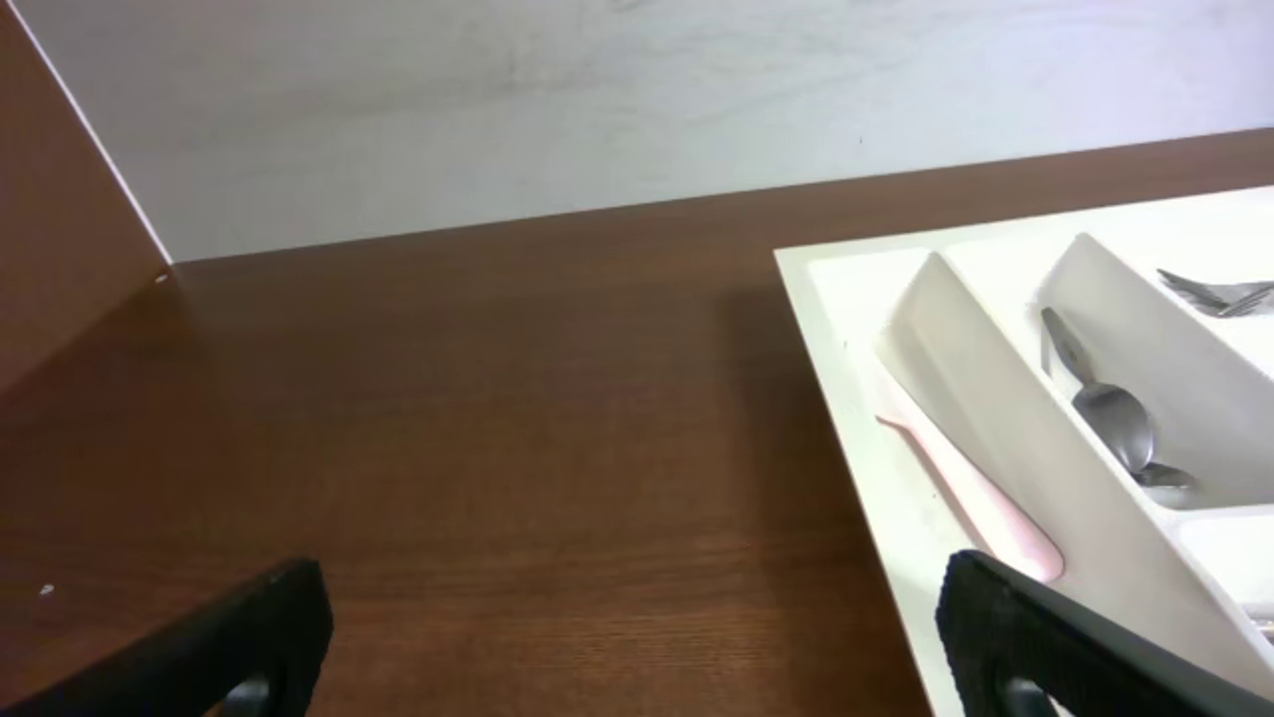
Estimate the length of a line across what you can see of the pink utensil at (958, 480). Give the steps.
Physical span: about 11.8 cm
Edges: (879, 399), (1052, 578)
Apparent span = sqrt((1052 - 879)^2 + (578 - 399)^2) = 249 px
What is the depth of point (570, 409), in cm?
38.3
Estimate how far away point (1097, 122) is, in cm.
55.5
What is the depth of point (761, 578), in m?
0.275
